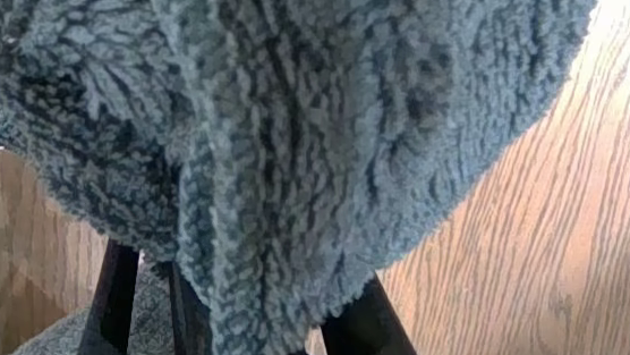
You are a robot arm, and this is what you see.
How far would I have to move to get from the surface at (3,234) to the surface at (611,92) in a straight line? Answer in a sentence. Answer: They're about 403 mm apart.
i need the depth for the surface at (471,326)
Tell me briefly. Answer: 567 mm, roughly.
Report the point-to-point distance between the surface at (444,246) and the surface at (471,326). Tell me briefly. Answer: Roughly 76 mm in a straight line.
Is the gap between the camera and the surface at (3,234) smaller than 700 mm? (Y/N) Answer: Y
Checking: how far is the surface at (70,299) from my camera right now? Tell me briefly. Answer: About 495 mm from the camera.
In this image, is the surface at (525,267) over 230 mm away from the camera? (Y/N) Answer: Y
